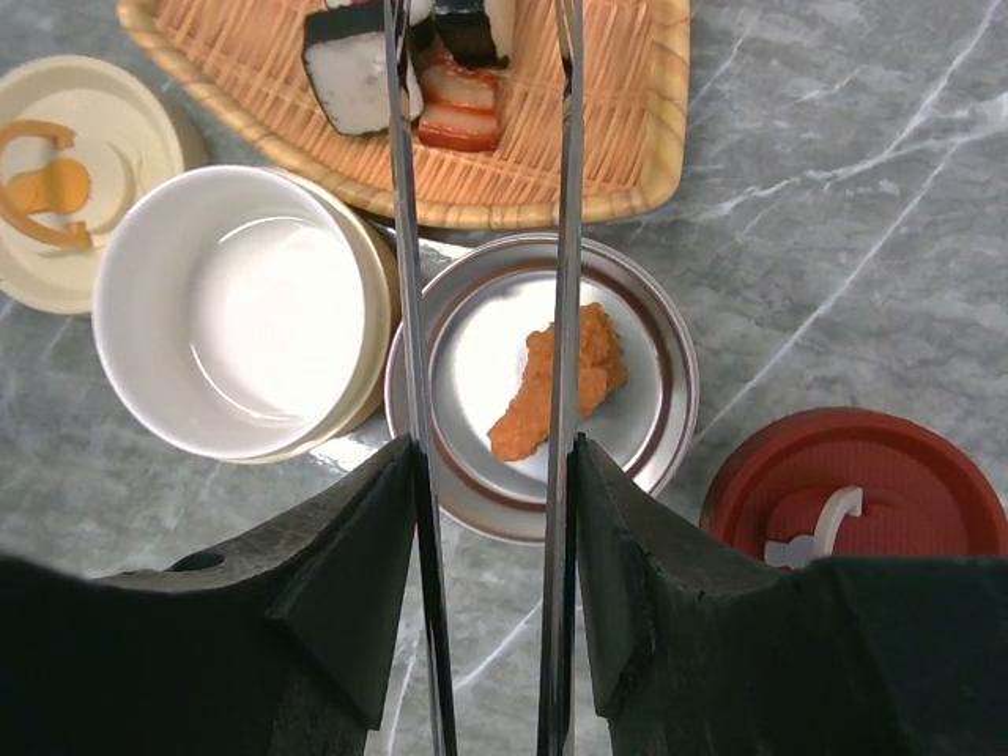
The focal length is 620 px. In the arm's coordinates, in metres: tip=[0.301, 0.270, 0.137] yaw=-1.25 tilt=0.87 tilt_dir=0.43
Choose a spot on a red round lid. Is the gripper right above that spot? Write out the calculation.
Red round lid: at (898, 471)
Spot straight below the gripper: (535, 419)
Error right in the image ≈ 0.143 m
Error up in the image ≈ -0.022 m
Image right, in the arm's axes = (cos(yaw), sin(yaw)) = (cos(-1.25), sin(-1.25)) = (0.315, -0.949)
Image up, in the arm's axes = (-sin(yaw), cos(yaw)) = (0.949, 0.315)
Move = error right * image right + error up * image up = 0.143 * (0.315, -0.949) + (-0.022) * (0.949, 0.315) = (0.024, -0.143) m
New position = tip + move = (0.301, 0.270) + (0.024, -0.143) = (0.325, 0.127) m
Distance to move = sqrt(0.024^2 + (-0.143)^2) = 0.145 m
Lined up (within 0.02 m)? 0.145 >= 0.02, so no
